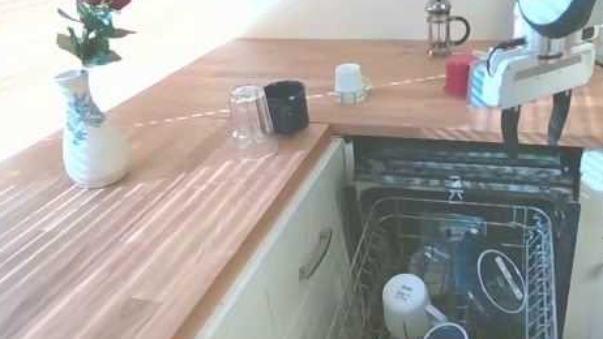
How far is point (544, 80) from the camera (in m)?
0.768
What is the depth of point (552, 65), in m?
0.770
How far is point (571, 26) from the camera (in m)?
0.590
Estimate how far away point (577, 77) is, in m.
0.801
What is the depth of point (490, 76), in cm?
73.7
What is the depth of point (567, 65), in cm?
78.5
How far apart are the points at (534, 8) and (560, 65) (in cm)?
21.0
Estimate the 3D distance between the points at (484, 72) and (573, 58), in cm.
15.2
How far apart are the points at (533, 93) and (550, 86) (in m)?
0.034
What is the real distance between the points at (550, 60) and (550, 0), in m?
0.178
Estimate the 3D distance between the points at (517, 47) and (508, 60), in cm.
3.2
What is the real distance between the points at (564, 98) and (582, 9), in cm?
26.9
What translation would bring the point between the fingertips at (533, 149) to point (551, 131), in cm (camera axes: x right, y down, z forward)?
3.3, -2.9, 1.0
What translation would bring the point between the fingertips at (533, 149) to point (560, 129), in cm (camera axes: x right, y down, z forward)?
4.4, -3.2, -0.1
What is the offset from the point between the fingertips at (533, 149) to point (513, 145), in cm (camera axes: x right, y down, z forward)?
-4.3, -0.9, -3.8
